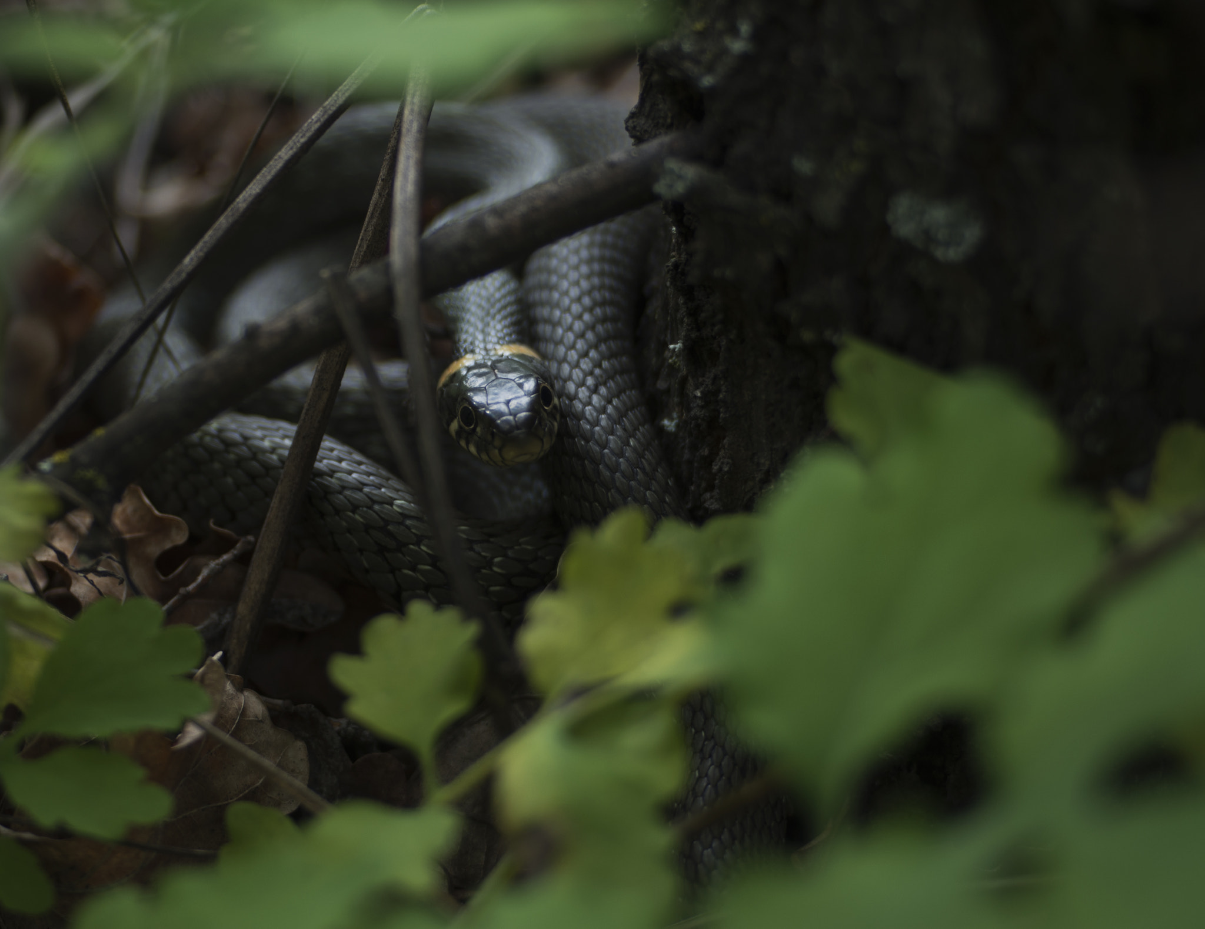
depth to the dry stick at (x=428, y=417) (mm): 158
the blurred green leaf at (x=902, y=580) range from camera (mm): 128
the blurred green leaf at (x=902, y=580) / the dry stick at (x=428, y=417) distance (mm): 70
